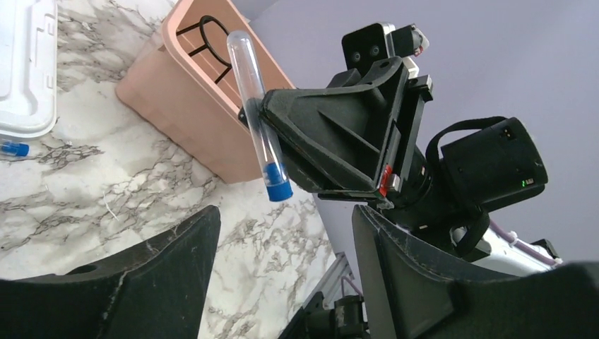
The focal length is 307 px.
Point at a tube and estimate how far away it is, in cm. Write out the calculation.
Position in the image: (253, 99)
Edges: (235, 30), (281, 200)
Size in the image = √((281 − 235)² + (200 − 30)²) = 176 px
Real size ≈ 8.3 cm
Depth = focal length × real size ÷ size in the image = 307 × 8.3 ÷ 176 = 14.5 cm
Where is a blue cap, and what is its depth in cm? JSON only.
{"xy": [280, 189], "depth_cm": 15.3}
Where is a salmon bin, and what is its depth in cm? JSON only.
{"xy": [169, 99], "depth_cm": 40.3}
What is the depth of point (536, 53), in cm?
65.3
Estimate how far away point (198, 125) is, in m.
0.440
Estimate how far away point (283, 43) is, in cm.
88.8
